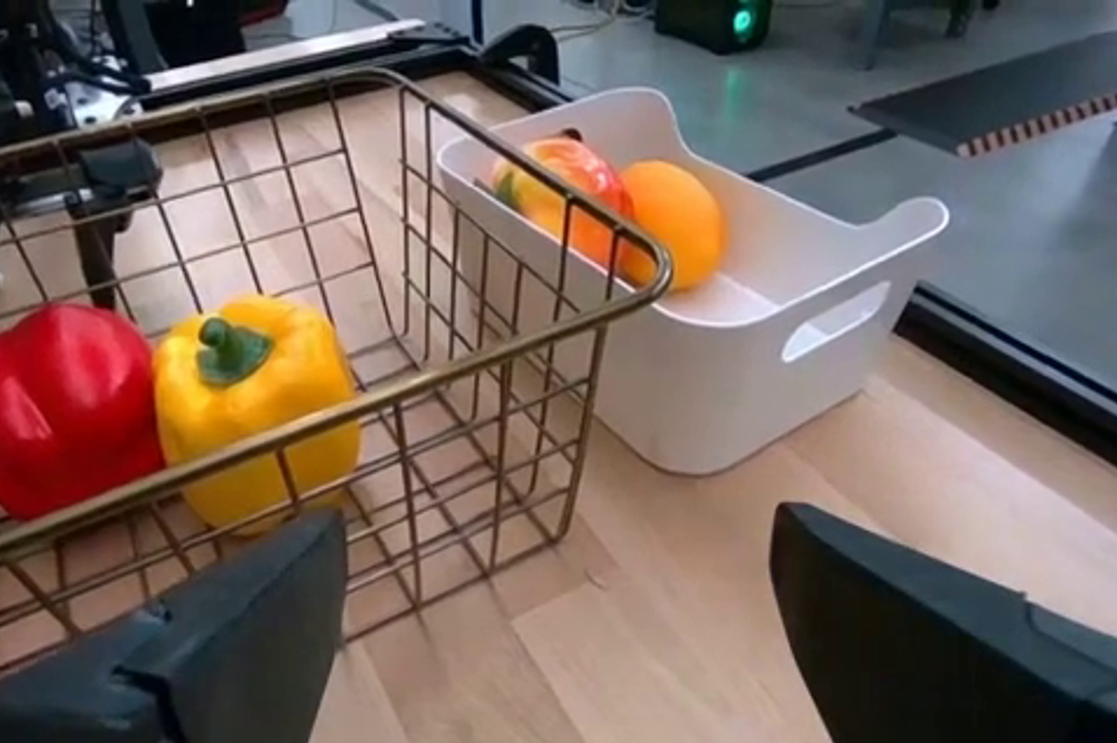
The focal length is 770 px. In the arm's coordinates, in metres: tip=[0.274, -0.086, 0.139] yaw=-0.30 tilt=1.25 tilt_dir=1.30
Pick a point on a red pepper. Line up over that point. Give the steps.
Red pepper: pixel (57, 421)
Spot straight below the gripper: below the image
Gap right in the image ~ -0.172 m
Gap up in the image ~ 0.139 m
Image right, in the arm's axes = (cos(yaw), sin(yaw)) = (cos(-0.30), sin(-0.30)) = (0.955, -0.296)
Image up, in the arm's axes = (-sin(yaw), cos(yaw)) = (0.296, 0.955)
Move = gap right * image right + gap up * image up = -0.172 * (0.955, -0.296) + 0.139 * (0.296, 0.955) = (-0.123, 0.184) m
Goal = tip + move = (0.274, -0.086) + (-0.123, 0.184) = (0.151, 0.098) m
Length of the move = sqrt((-0.123)**2 + 0.184**2) = 0.221 m
Lined up before moving (within 0.02 m)? 0.221 >= 0.02, so no
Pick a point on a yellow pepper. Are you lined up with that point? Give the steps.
Yellow pepper: pixel (248, 360)
Spot straight below the gripper: below the image
Gap right in the image ~ -0.098 m
Gap up in the image ~ 0.144 m
Image right, in the arm's axes = (cos(yaw), sin(yaw)) = (cos(-0.30), sin(-0.30)) = (0.955, -0.296)
Image up, in the arm's axes = (-sin(yaw), cos(yaw)) = (0.296, 0.955)
Move = gap right * image right + gap up * image up = -0.098 * (0.955, -0.296) + 0.144 * (0.296, 0.955) = (-0.051, 0.167) m
Goal = tip + move = (0.274, -0.086) + (-0.051, 0.167) = (0.223, 0.081) m
Length of the move = sqrt((-0.051)**2 + 0.167**2) = 0.175 m
Lined up (within 0.02 m)? 0.175 >= 0.02, so no
